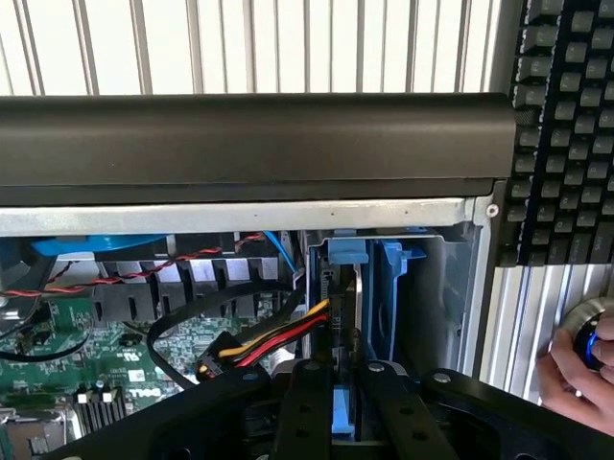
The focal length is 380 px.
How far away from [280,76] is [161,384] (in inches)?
11.12

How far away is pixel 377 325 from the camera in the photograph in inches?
8.58

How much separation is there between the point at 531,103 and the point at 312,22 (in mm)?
170

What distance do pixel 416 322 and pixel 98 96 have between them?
199mm

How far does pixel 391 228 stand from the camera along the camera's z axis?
153 millimetres

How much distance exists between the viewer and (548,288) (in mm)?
353

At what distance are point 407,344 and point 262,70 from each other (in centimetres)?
22.5

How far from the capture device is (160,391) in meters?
0.34

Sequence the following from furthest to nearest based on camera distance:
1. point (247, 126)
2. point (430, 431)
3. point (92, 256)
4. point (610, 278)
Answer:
point (610, 278) → point (92, 256) → point (247, 126) → point (430, 431)

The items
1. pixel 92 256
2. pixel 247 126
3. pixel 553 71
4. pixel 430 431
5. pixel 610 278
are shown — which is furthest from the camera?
pixel 610 278

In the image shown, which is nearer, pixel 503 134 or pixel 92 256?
pixel 503 134

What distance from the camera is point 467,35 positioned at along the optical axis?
28.9 centimetres

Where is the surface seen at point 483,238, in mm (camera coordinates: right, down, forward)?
(70, 2, 149)

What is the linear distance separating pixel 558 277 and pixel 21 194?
0.41m

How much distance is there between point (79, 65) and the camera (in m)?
0.28

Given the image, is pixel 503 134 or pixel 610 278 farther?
pixel 610 278

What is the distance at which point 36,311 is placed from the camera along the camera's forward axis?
11.96 inches

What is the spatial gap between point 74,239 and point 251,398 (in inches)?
3.98

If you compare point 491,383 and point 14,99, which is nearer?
point 14,99

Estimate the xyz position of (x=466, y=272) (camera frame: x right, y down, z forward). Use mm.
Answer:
(71, 17, 166)

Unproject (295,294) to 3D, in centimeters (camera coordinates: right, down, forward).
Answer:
(-0.6, 3.1, 19.3)

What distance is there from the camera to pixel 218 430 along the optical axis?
0.09 metres

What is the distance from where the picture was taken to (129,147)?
13.0cm
